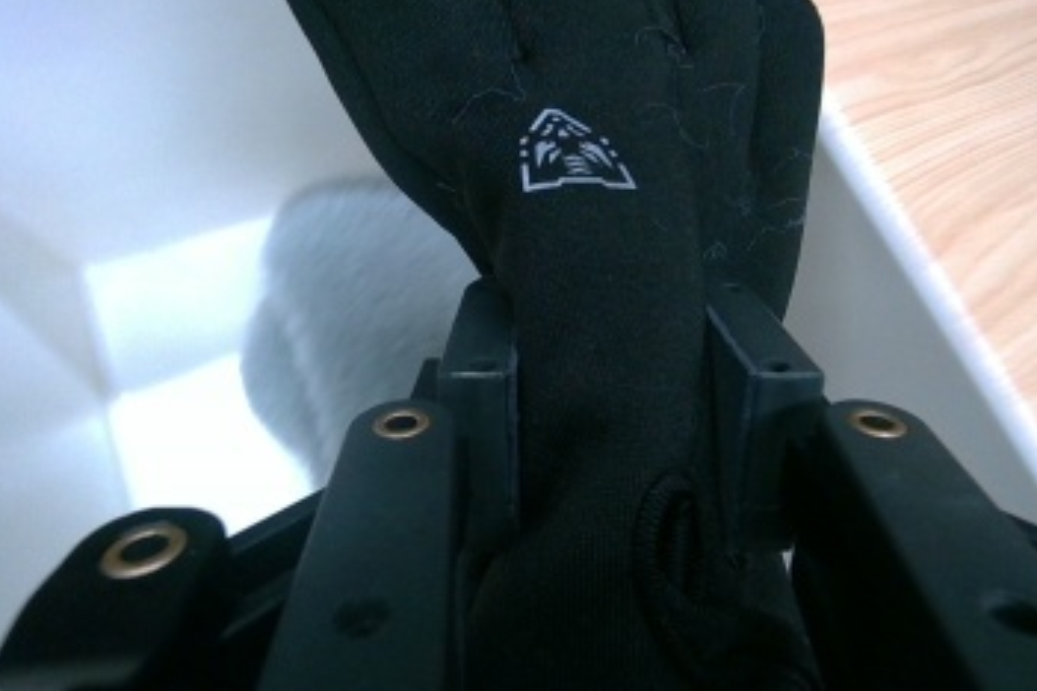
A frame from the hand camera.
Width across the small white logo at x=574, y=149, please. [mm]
14mm
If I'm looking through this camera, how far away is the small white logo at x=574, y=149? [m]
0.097m
